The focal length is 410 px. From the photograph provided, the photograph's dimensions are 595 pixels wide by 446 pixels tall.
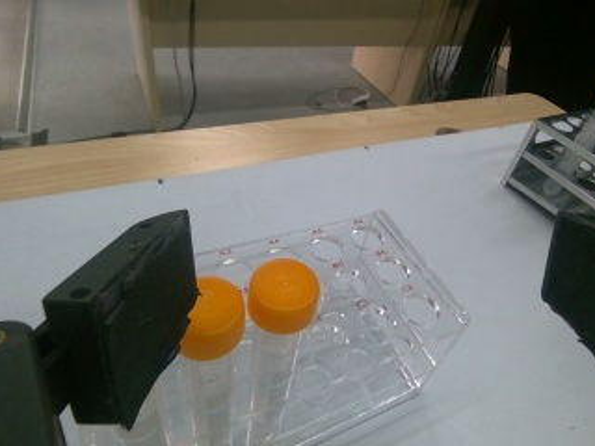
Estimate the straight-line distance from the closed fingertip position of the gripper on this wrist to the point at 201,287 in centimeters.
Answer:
4.7

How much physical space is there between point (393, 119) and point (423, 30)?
1.37 m

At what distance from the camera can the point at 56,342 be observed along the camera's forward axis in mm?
64

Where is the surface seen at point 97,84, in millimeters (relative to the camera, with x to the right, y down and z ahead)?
(-886, -617, 1857)

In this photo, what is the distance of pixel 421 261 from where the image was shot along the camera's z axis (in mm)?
200

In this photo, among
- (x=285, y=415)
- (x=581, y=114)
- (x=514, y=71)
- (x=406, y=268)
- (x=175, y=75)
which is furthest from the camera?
(x=175, y=75)

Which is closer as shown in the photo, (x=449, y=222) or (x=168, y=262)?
(x=168, y=262)

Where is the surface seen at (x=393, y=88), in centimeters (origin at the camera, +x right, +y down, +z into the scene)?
(47.0, -65.9, 194.2)

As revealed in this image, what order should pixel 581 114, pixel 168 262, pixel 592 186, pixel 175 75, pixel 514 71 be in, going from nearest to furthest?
1. pixel 168 262
2. pixel 592 186
3. pixel 581 114
4. pixel 514 71
5. pixel 175 75

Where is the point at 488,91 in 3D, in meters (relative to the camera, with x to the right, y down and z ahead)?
(0.722, -0.496, 1.474)

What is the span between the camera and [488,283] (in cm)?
29.1

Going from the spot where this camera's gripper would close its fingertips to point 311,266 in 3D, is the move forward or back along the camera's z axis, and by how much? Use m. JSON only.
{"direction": "forward", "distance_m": 0.082}

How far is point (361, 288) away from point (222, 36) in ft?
4.69

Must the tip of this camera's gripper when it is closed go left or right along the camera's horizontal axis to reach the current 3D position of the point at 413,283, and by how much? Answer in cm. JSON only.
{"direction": "right", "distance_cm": 3.8}

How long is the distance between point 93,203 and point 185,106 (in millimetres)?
1478

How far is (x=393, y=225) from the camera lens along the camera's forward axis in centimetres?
21.7

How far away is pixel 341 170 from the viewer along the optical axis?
0.38m

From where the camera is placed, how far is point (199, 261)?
0.619 feet

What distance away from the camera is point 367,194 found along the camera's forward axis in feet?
1.16

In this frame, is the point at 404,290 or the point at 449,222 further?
the point at 449,222

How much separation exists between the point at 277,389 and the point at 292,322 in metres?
0.05

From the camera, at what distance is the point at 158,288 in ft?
0.26

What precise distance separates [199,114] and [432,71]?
1042 mm

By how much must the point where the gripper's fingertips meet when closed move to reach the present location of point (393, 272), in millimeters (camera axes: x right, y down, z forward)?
(29, 22, 84)

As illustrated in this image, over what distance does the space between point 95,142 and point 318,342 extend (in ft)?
1.09

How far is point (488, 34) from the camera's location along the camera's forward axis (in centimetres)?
134.1

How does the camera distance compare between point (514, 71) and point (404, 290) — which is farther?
point (514, 71)
